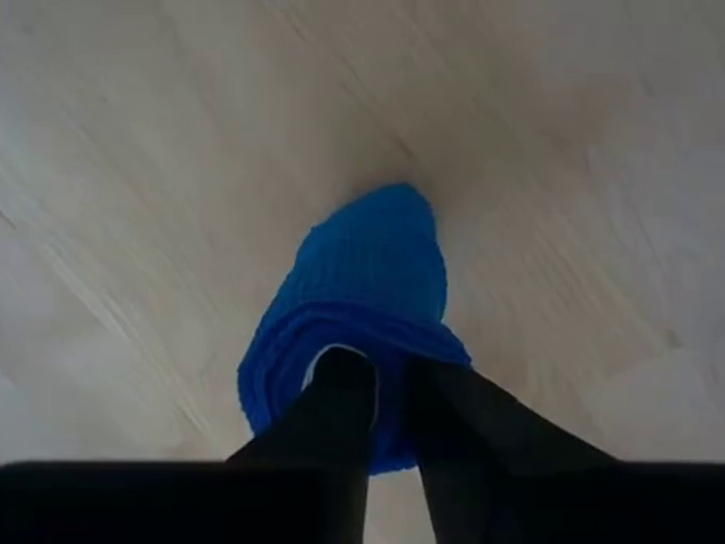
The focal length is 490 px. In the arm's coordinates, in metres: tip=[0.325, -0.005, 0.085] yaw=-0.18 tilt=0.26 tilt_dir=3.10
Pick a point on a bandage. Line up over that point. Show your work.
Bandage: pixel (351, 327)
Where the gripper would land: (429, 248)
Error right in the image ≈ -0.005 m
Error up in the image ≈ 0.016 m (measured in the arm's xy plane; from this camera angle, the point appears below the landing spot)
Image right, in the arm's axes = (cos(yaw), sin(yaw)) = (cos(-0.18), sin(-0.18)) = (0.984, -0.179)
Image up, in the arm's axes = (-sin(yaw), cos(yaw)) = (0.179, 0.984)
Move = error right * image right + error up * image up = -0.005 * (0.984, -0.179) + 0.016 * (0.179, 0.984) = (-0.002, 0.017) m
New position = tip + move = (0.325, -0.005) + (-0.002, 0.017) = (0.323, 0.012) m
Distance to move = sqrt((-0.002)^2 + 0.017^2) = 0.017 m
Lined up to begin with (within 0.02 m)? 0.017 < 0.02, so yes
